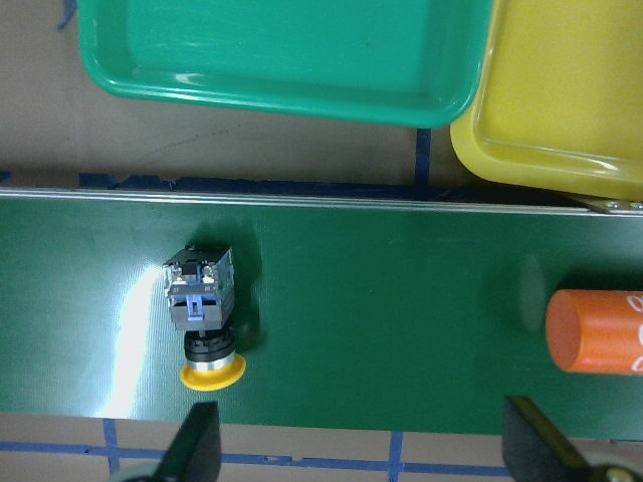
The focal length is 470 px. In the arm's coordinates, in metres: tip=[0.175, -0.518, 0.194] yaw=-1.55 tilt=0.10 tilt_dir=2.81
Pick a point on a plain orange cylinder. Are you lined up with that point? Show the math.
Plain orange cylinder: pixel (595, 326)
Going straight down, the gripper lands at: (350, 293)
Offset right in the image ≈ 0.132 m
Offset up in the image ≈ -0.011 m
Image right, in the arm's axes = (cos(yaw), sin(yaw)) = (cos(-1.55), sin(-1.55)) = (0.021, -1.000)
Image up, in the arm's axes = (-sin(yaw), cos(yaw)) = (1.000, 0.021)
Move = offset right · image right + offset up · image up = 0.132 · (0.021, -1.000) + (-0.011) · (1.000, 0.021) = (-0.008, -0.132) m
New position = tip + move = (0.175, -0.518) + (-0.008, -0.132) = (0.167, -0.650) m
Length of the move = √((-0.008)² + (-0.132)²) = 0.132 m
Lined up (within 0.02 m)? 0.132 ≥ 0.02, so no
